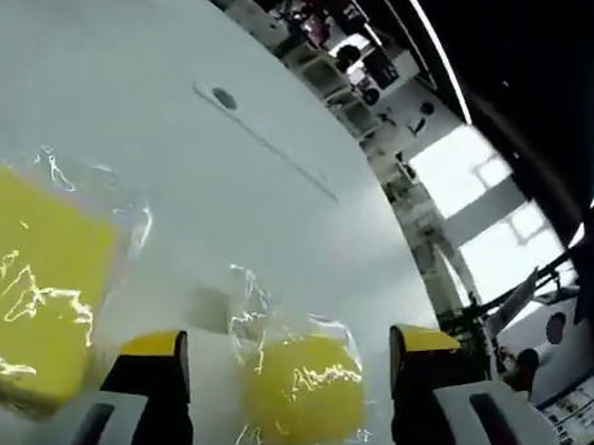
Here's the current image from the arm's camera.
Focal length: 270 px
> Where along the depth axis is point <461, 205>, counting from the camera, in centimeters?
434.9
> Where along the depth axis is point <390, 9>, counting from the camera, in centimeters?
411.7
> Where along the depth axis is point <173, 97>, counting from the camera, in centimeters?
23.2
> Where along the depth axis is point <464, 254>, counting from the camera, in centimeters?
406.3
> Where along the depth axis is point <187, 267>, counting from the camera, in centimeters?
15.8
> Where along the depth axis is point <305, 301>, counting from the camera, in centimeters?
23.8
